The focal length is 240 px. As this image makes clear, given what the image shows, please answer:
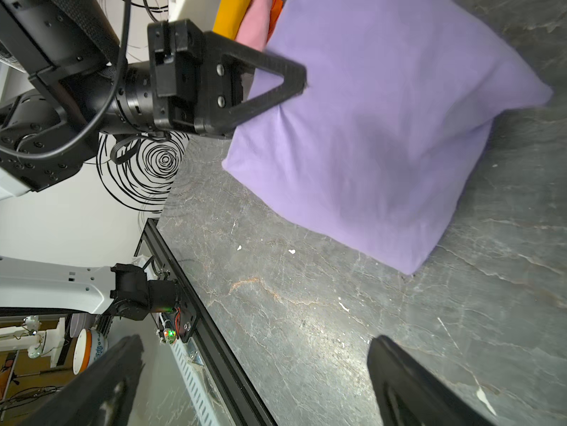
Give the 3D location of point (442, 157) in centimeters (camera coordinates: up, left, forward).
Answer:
(4.1, -12.2, 20.2)

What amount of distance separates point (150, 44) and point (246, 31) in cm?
38.9

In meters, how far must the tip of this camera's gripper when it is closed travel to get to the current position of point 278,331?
0.27

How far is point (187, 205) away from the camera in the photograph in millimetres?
578

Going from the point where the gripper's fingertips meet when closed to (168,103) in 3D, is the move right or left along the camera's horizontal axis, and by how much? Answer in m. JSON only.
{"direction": "left", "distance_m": 0.070}

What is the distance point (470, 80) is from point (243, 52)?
153mm

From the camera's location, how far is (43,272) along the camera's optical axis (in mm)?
315

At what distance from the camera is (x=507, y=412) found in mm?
202

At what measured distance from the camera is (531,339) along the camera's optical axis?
20.3 cm

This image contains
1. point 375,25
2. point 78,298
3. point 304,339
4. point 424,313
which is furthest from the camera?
point 78,298

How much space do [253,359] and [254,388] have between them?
0.04 metres

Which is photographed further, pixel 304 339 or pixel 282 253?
pixel 282 253

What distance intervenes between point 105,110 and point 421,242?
29.5 cm

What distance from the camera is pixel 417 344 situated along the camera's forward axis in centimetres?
24.2

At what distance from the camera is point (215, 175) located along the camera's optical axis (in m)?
0.53

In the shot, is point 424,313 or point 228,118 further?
point 424,313

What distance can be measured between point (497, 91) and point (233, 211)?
0.38 metres

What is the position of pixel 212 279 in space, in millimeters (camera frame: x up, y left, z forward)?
(-123, 143, 456)

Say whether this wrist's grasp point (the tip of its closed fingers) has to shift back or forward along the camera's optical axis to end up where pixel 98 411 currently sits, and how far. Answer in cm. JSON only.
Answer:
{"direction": "back", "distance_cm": 2.9}

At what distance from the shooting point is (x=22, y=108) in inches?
6.92

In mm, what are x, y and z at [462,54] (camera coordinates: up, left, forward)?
(94, -113, 168)

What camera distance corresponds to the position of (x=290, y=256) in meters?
0.35

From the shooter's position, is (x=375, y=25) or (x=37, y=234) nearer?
(x=375, y=25)

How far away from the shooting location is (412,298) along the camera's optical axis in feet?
0.83

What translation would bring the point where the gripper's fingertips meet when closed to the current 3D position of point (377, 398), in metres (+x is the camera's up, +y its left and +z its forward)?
(-0.016, -0.047, 0.002)

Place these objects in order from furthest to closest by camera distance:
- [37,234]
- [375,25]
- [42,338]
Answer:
1. [42,338]
2. [37,234]
3. [375,25]

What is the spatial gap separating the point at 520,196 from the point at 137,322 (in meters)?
0.78
